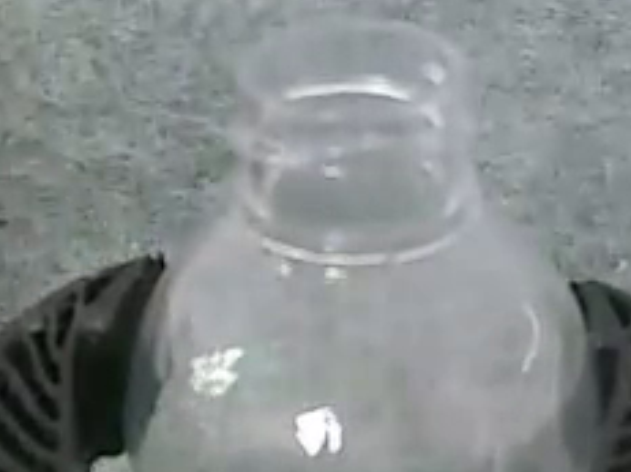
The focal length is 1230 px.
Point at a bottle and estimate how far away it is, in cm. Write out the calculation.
Pixel: (364, 402)
Opposite edges: (129, 386), (591, 386)
Apparent size = 591 − 129 = 462 px
Actual size ≈ 4.4 cm
Depth = focal length × actual size / apparent size = 1230 × 4.4 / 462 = 11.7 cm
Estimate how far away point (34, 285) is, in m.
0.271
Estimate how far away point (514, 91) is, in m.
0.291
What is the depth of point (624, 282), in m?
0.256
